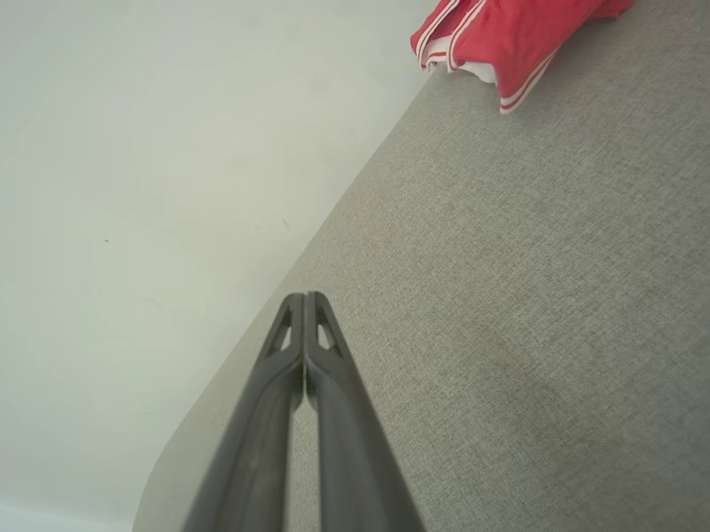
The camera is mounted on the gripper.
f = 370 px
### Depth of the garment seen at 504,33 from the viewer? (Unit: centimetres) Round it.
21 cm

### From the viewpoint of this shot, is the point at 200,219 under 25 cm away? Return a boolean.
false

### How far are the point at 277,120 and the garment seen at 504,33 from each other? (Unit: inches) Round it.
16 in

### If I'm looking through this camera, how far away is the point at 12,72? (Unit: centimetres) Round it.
45 cm

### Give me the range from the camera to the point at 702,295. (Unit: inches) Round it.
5 in

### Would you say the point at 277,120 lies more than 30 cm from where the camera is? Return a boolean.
true

